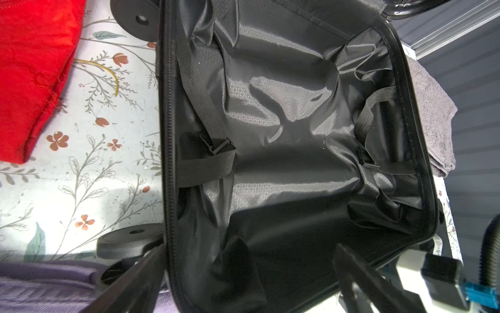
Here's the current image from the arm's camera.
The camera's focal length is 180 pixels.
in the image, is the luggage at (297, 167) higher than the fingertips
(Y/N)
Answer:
Y.
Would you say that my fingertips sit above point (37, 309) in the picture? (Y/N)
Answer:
Y.
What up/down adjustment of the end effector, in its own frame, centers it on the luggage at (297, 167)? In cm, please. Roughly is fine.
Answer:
It's 4 centimetres down in the gripper's frame.
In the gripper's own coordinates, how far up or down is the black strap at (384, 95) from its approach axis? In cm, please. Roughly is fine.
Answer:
It's 4 centimetres up in the gripper's frame.
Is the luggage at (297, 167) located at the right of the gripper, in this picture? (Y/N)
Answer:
Y
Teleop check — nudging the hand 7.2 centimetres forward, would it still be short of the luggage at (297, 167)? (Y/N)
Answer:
Y
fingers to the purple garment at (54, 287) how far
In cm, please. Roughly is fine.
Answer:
approx 17 centimetres
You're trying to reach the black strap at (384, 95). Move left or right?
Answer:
The black strap at (384, 95)? right.
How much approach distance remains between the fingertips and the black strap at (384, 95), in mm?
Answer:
Something like 261 millimetres.
